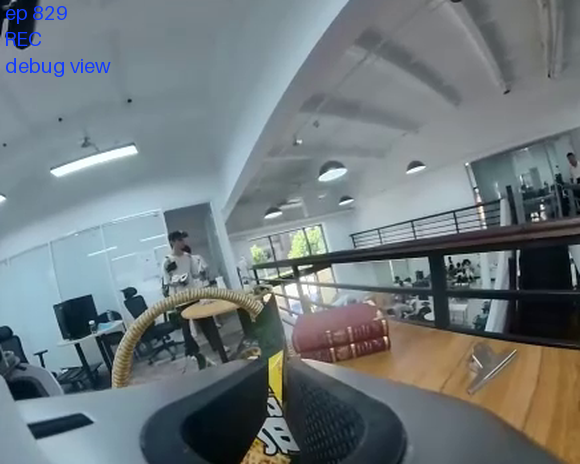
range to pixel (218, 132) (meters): 2.90
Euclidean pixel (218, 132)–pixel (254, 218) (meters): 2.96
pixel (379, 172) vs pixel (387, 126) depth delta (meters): 1.53
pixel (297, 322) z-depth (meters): 0.62
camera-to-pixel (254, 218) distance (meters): 5.62
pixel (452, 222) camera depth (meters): 4.49
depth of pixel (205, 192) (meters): 3.48
